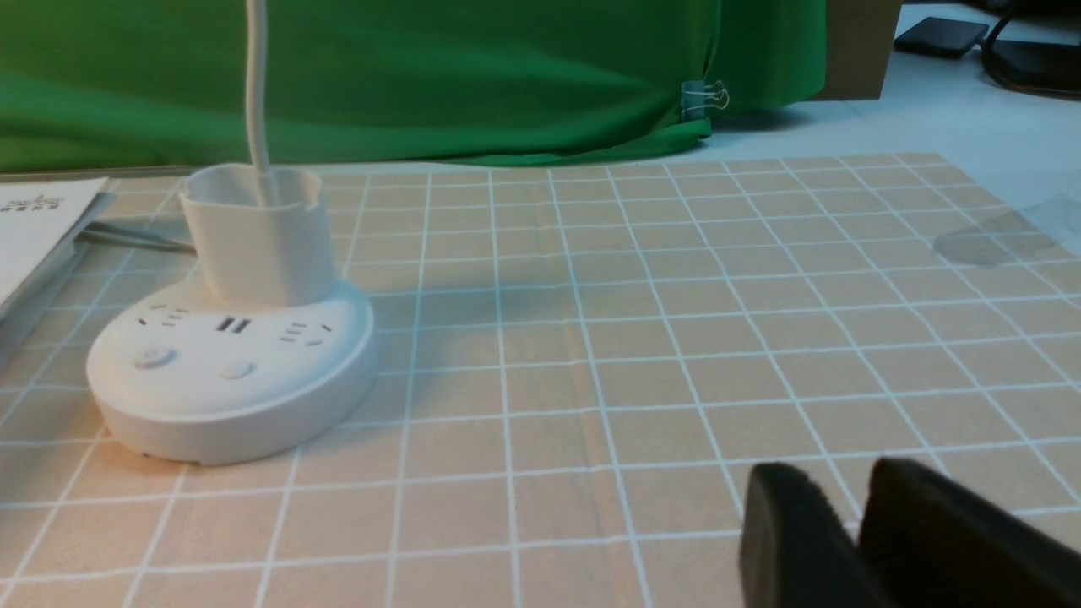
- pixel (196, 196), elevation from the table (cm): 8.2
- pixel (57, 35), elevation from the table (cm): 10.0
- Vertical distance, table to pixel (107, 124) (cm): 3.9
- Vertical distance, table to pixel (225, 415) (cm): 2.6
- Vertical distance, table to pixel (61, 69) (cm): 7.6
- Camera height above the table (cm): 24.8
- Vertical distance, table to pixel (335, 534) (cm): 0.0
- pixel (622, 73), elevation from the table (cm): 6.2
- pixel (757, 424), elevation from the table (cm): 0.0
